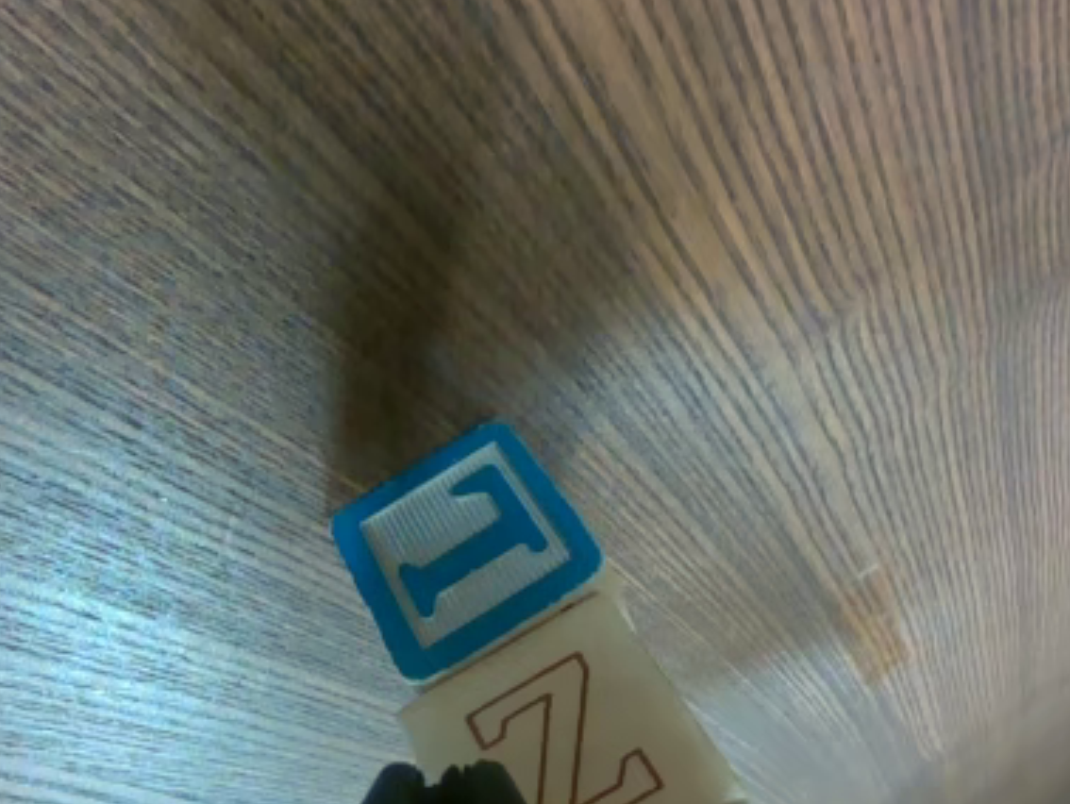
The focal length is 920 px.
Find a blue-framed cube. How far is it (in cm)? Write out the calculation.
Position in the image: (468, 550)
Endpoints: (368, 607), (556, 492)
Apparent span = sqrt((556 - 368)**2 + (607 - 492)**2) = 220 px
Actual span ~ 2.9 cm
Distance = focal length * actual span / apparent span = 920 * 2.9 / 220 = 12.1 cm
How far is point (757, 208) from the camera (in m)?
0.126
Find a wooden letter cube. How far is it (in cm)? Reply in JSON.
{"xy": [564, 709], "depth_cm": 10.7}
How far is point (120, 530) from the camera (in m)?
0.117
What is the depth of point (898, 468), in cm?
19.9
